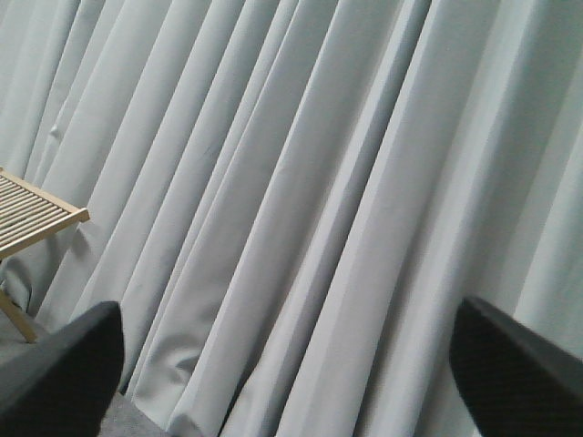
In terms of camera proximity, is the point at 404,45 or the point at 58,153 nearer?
the point at 404,45

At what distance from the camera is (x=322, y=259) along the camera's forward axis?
2.115 ft

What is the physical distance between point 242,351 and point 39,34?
3.432 ft

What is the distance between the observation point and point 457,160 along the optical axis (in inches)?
24.22

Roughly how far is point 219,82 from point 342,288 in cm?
46.6

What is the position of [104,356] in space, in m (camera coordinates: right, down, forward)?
(-0.042, 0.033, 0.100)

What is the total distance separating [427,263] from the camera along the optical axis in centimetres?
60.1

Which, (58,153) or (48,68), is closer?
(58,153)

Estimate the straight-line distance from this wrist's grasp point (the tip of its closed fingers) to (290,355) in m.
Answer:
0.56

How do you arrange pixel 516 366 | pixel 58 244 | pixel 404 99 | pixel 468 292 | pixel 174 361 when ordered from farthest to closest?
pixel 58 244, pixel 174 361, pixel 404 99, pixel 468 292, pixel 516 366

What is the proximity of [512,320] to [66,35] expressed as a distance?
1.33m

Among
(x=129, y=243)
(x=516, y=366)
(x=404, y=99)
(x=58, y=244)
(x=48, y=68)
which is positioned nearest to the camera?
(x=516, y=366)

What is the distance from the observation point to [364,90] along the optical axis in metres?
0.71

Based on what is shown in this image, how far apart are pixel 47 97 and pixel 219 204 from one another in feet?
2.28

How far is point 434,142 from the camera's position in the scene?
627 mm

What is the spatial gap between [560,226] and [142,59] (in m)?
0.89

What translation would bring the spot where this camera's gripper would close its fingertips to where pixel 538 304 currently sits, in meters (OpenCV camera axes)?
(0.265, 0.072, 0.374)

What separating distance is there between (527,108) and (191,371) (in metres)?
0.66

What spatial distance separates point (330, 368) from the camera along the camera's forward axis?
23.53 inches

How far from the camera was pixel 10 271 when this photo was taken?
3.438ft

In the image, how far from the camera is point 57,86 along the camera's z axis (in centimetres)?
114.2

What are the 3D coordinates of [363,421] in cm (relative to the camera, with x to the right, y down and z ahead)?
(9.2, 28.4, 60.1)

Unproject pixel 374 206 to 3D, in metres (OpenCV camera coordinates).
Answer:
(0.110, -0.004, 0.611)

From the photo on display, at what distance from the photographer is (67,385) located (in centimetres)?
8.6

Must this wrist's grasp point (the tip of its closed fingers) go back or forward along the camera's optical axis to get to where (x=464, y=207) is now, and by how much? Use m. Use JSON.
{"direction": "forward", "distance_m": 0.447}

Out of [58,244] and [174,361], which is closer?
[174,361]

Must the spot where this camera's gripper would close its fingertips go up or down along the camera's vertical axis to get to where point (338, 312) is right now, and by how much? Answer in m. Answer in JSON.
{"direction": "down", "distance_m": 0.109}
